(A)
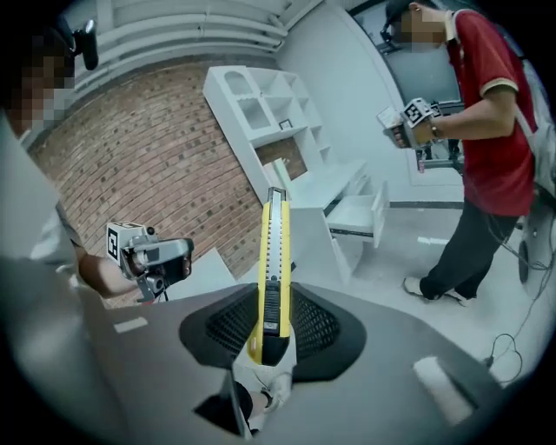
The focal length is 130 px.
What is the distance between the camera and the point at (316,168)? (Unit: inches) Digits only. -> 51.1
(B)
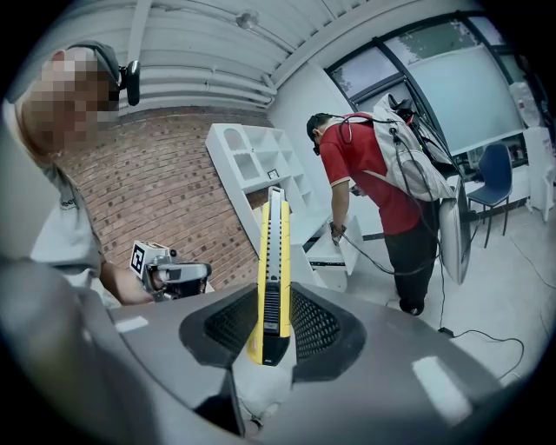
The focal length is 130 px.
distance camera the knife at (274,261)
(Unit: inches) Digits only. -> 4.3
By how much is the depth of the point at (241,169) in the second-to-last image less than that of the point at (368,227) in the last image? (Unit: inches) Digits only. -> 23.0
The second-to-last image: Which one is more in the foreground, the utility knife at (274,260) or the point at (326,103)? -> utility knife at (274,260)
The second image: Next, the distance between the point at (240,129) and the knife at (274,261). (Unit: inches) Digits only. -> 53.5
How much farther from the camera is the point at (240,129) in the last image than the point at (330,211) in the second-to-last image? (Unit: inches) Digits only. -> 10.1
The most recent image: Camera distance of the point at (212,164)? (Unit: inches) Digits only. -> 45.8
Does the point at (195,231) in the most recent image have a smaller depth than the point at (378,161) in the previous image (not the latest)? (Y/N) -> Y
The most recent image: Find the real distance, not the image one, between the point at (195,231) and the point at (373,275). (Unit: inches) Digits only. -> 68.8
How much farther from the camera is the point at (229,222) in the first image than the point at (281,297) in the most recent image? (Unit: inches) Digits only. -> 36.8
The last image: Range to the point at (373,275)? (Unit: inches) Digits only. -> 44.2
